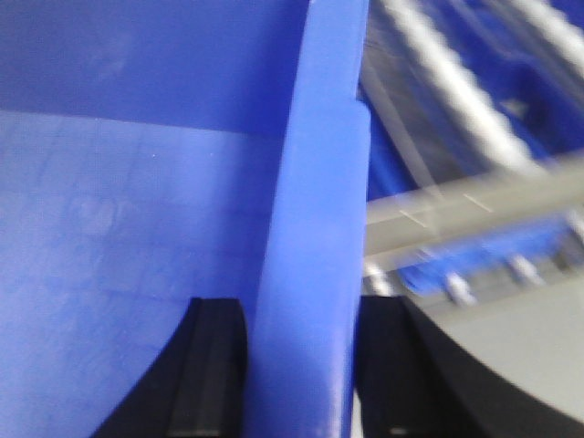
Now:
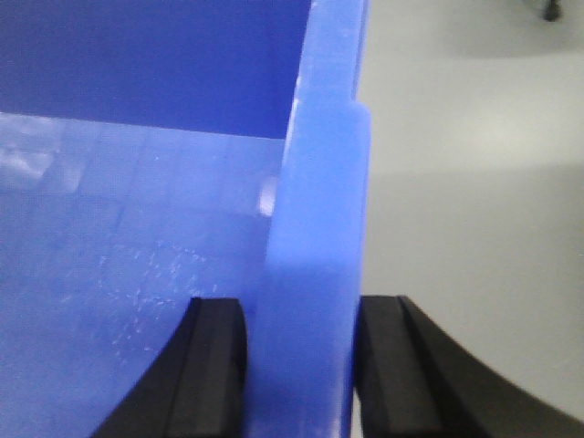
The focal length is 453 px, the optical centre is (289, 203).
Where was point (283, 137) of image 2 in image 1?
[282, 134]
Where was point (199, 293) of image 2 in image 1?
[199, 293]
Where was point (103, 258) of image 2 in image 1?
[101, 256]
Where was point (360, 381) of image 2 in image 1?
on the gripper
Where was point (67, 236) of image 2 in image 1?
[65, 234]
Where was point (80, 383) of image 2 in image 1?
[78, 382]
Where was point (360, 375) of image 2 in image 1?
on the gripper
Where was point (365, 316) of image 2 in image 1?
[365, 317]
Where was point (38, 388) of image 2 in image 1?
[36, 387]
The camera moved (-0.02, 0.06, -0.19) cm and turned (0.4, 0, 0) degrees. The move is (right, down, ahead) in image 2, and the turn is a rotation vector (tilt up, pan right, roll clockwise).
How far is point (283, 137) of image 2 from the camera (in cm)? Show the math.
Same point in image 1: (282, 134)
Lens distortion: small
Without the rotation = (282, 134) rotated by (-0.4, 0, 0) degrees = (282, 137)
Disparity in x = 282 - 283 = -1 px, too small to triangulate
Depth ~ 31.7 cm
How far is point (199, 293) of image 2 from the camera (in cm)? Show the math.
Same point in image 1: (199, 293)
Lens distortion: small
Without the rotation = (199, 293) rotated by (-0.4, 0, 0) degrees = (199, 296)
Disparity in y = 296 - 293 = 3 px, too small to triangulate
Depth ~ 26.7 cm
